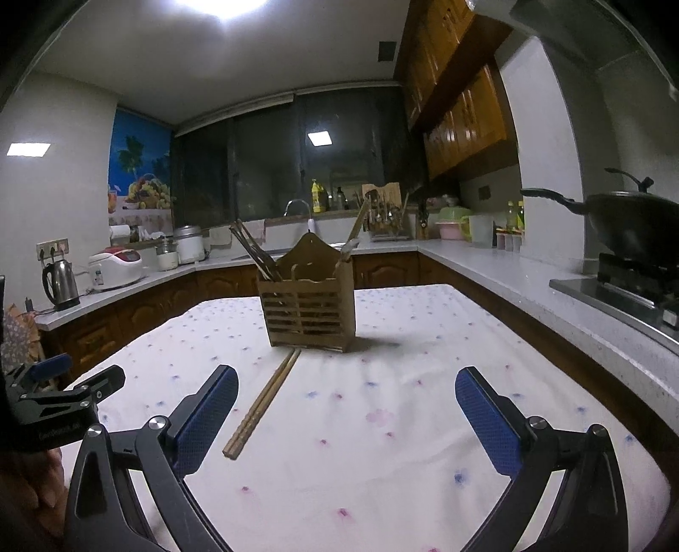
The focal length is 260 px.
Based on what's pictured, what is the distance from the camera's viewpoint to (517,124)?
656mm

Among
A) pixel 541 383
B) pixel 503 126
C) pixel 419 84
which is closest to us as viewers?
pixel 541 383

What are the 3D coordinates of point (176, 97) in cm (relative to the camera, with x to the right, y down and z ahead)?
(-142.4, -164.7, 138.6)

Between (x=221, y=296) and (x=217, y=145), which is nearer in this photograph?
(x=221, y=296)

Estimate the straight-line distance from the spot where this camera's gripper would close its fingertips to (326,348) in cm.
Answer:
28.4

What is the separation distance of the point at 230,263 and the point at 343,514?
1542mm

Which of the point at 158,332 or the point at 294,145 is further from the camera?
the point at 294,145

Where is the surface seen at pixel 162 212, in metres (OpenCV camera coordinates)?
(-1.684, -0.734, 1.902)

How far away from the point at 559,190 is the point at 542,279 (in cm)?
33.0

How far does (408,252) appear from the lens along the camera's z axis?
1.405 metres

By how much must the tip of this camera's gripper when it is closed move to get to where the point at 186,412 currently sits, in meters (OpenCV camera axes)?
(-0.054, 0.004, -0.060)

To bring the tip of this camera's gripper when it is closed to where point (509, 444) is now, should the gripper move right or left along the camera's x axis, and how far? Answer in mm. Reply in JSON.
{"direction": "right", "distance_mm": 50}

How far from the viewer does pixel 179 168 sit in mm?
2006

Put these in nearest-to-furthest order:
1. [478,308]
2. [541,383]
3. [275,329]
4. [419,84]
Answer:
[541,383]
[275,329]
[478,308]
[419,84]

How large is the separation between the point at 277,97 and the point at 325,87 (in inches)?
17.36

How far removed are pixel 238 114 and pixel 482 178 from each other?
2.138 m

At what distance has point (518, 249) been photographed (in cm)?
89.6

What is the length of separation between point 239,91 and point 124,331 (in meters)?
2.066

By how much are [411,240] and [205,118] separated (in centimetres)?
225.9

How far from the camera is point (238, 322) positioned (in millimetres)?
564

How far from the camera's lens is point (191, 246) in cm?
170.6

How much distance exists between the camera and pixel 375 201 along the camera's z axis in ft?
5.519

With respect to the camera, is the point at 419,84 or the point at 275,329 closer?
the point at 275,329

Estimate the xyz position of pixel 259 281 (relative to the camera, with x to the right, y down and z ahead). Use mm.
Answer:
(-137, -17, 407)

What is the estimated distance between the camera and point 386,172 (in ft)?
6.398

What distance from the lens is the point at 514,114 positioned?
2.133 ft

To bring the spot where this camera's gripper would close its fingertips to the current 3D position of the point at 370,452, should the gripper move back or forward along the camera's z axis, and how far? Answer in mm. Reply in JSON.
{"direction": "forward", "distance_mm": 67}
